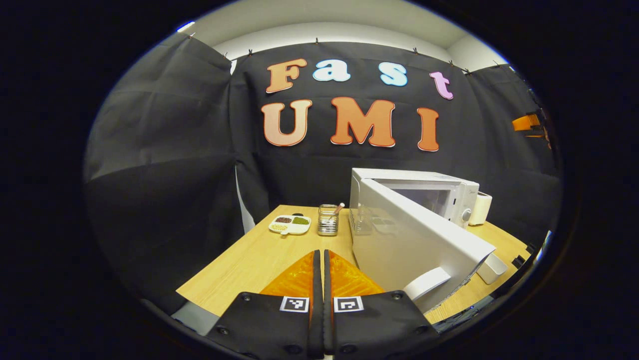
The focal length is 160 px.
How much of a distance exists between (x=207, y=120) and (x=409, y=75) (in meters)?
1.30

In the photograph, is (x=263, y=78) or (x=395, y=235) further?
(x=263, y=78)

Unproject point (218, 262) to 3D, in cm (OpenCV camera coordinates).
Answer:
(-28.3, 25.3, 33.5)

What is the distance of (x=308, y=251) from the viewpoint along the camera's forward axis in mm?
445

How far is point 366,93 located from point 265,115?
629 millimetres

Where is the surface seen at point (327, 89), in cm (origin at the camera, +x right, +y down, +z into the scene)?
(4.9, -62.7, 79.0)

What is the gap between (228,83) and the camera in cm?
82.9

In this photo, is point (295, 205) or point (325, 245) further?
point (295, 205)

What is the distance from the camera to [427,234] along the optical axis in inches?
5.22

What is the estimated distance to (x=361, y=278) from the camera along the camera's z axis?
0.09 meters

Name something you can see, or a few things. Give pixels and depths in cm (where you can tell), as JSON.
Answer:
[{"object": "small white tray", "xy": [491, 267]}, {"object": "white microwave", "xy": [424, 182], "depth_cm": 38.7}, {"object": "white box", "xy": [480, 207]}, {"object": "wooden table", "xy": [259, 260], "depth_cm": 38.3}]

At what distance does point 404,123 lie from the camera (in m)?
0.77

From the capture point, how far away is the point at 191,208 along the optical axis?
0.60 m

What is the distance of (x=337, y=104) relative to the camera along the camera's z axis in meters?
0.79

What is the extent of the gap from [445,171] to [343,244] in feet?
2.78

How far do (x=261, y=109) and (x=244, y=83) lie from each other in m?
0.34

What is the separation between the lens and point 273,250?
17.27 inches

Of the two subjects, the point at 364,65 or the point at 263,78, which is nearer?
the point at 364,65
